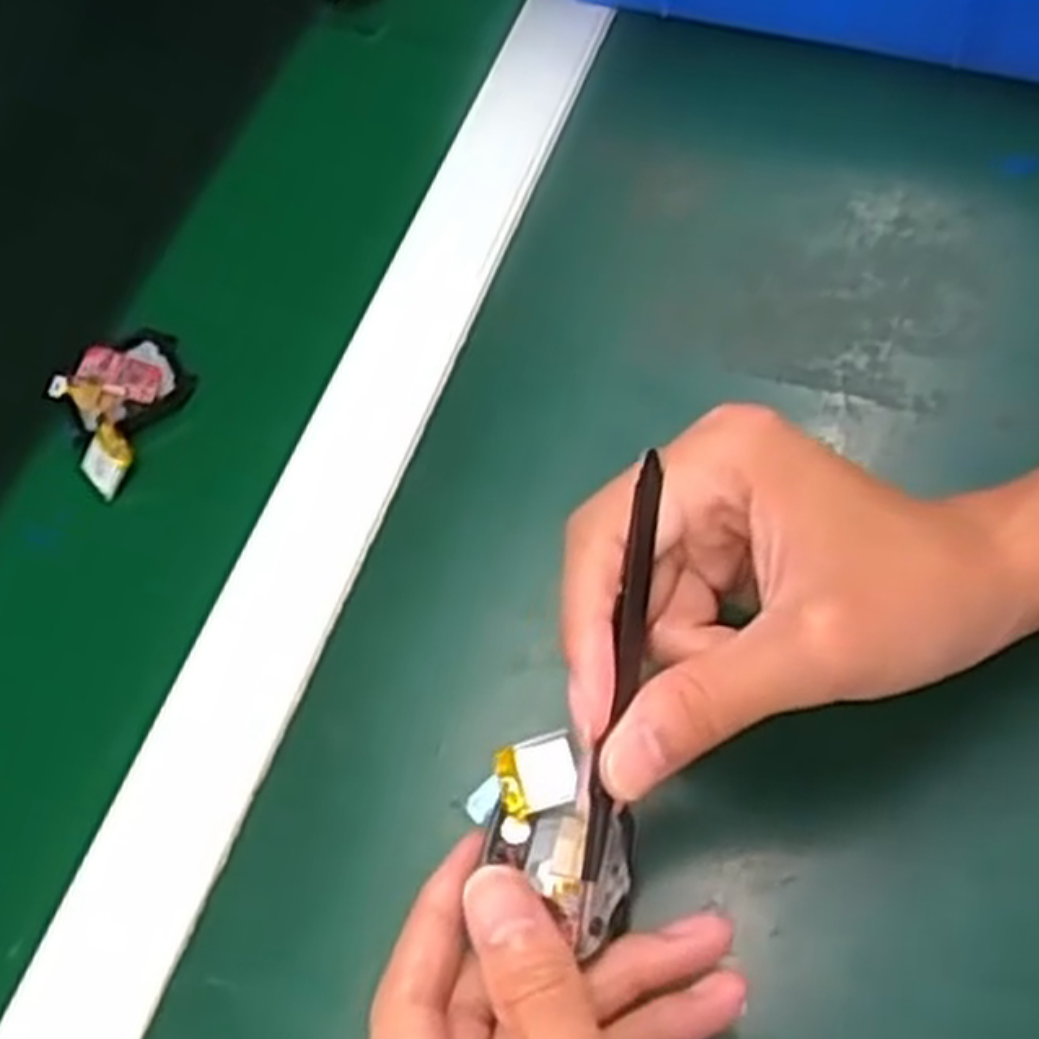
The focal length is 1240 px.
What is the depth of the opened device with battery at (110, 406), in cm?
45.8
